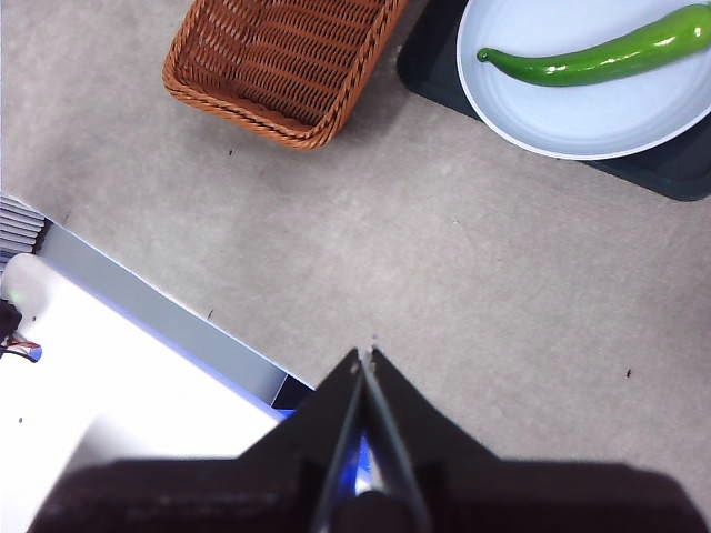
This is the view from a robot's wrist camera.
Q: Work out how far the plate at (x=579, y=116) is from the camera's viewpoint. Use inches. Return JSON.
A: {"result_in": 15.0}
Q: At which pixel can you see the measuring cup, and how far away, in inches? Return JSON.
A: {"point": null, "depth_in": null}
